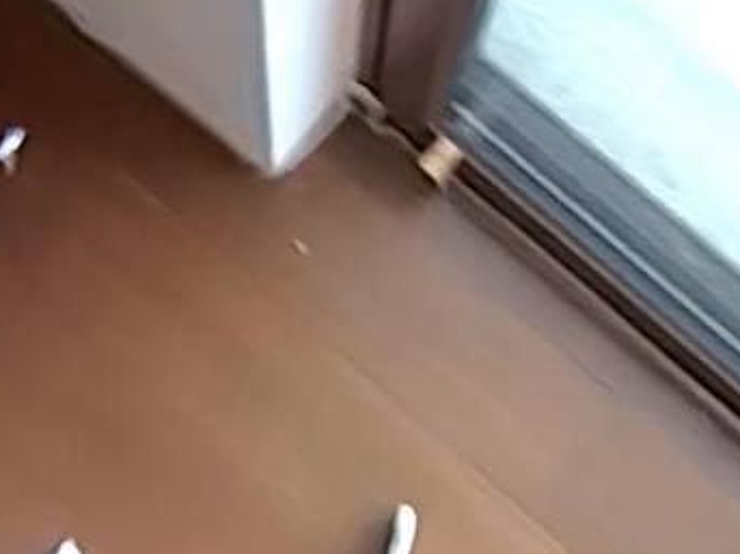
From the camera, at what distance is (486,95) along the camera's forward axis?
46.70 inches

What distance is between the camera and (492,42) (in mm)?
1223

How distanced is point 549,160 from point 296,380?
267 millimetres

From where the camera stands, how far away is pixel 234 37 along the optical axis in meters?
0.905

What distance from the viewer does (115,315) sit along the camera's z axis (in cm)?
118.5

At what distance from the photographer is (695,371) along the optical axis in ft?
3.861

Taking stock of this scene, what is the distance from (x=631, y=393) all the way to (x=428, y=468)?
175 millimetres

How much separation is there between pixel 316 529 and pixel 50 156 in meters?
0.376

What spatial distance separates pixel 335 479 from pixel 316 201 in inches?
9.00

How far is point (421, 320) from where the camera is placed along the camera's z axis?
119.1 centimetres

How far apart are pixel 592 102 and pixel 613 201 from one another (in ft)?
0.743

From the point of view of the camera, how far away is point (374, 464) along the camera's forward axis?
116.4 cm

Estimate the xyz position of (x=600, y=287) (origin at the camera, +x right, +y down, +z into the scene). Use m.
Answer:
(0.186, 0.009, 1.188)

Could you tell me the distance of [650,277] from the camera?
117.5 centimetres

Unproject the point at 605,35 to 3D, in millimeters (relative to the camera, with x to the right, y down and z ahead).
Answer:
(215, -220, 1369)

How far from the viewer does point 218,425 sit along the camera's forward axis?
1.169m

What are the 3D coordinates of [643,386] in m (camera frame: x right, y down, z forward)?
(0.221, 0.089, 1.182)

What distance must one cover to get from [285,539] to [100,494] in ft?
0.496
